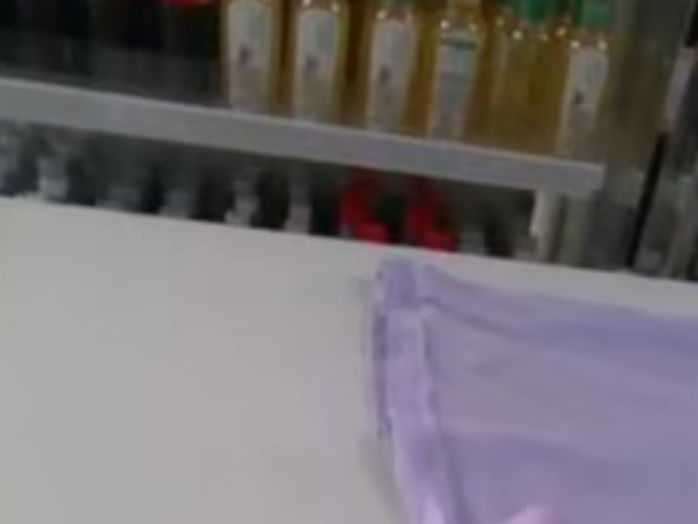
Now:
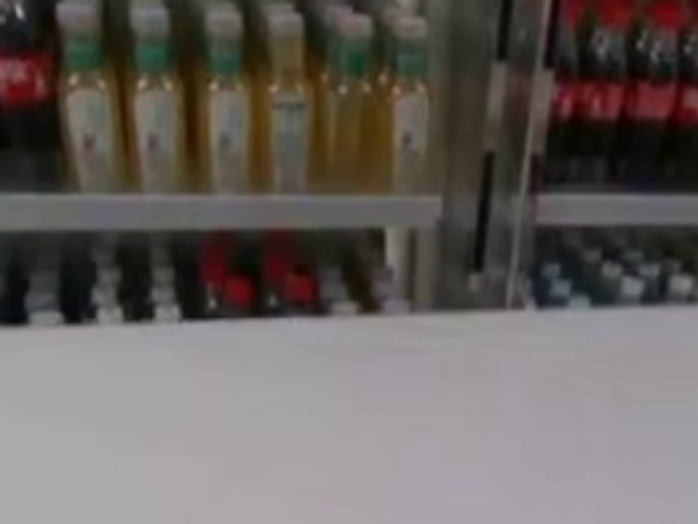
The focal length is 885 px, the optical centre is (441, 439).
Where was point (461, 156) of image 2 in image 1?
[633, 125]
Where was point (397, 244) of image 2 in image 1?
[545, 212]
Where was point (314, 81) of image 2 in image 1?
[488, 21]
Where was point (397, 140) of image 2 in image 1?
[567, 97]
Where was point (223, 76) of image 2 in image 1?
[393, 3]
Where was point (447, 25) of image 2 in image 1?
out of view
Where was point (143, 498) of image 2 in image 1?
[225, 412]
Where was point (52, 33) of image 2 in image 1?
out of view
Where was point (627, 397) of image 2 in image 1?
out of view
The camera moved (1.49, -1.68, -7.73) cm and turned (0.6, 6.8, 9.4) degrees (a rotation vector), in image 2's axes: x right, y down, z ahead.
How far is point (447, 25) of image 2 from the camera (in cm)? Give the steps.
Match in image 1: out of view, so can't triangulate
Estimated depth: about 104.1 cm
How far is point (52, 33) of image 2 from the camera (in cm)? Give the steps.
Match in image 1: out of view, so can't triangulate
Estimated depth: about 91.8 cm
